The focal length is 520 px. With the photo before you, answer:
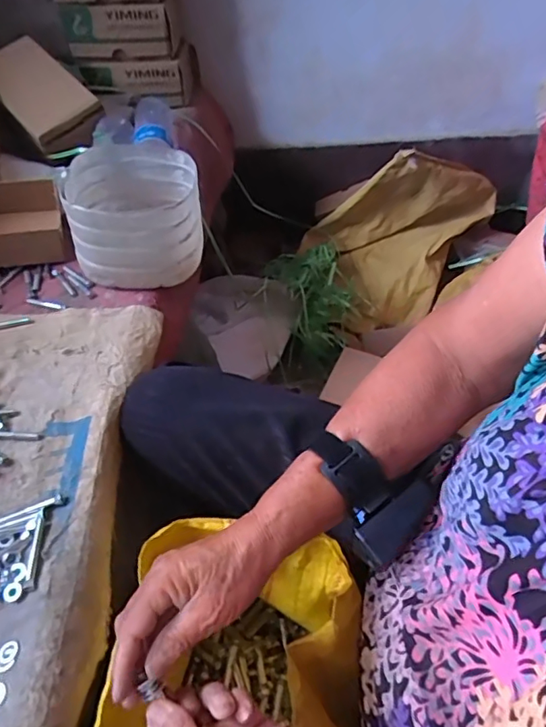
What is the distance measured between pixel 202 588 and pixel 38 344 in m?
0.386

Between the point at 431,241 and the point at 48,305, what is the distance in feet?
2.775

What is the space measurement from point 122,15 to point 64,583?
0.962 m

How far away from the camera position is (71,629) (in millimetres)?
402

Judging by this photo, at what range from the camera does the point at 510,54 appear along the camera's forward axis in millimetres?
1132

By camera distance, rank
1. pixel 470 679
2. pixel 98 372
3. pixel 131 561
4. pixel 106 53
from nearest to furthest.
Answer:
pixel 470 679 → pixel 131 561 → pixel 98 372 → pixel 106 53

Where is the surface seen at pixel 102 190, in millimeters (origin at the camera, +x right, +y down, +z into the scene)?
(-230, -235, 709)

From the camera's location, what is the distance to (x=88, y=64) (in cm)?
101.2

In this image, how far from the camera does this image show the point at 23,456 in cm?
51.1

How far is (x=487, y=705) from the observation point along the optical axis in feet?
0.943

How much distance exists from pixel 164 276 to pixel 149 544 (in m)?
0.347

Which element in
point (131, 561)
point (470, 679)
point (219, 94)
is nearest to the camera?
point (470, 679)

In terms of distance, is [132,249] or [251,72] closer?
[132,249]

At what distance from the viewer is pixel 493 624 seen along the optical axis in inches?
11.23

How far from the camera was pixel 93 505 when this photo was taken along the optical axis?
18.41 inches

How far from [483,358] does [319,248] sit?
82.3cm

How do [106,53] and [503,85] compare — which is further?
[503,85]

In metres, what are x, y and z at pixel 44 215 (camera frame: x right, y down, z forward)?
(-0.352, -0.227, 0.805)

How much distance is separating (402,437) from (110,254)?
16.28 inches

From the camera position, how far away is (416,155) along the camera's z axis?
101.0 cm

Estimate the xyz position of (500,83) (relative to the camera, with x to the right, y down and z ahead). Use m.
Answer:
(0.505, -0.622, 1.162)

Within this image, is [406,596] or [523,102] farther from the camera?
[523,102]

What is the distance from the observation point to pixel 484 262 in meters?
1.177
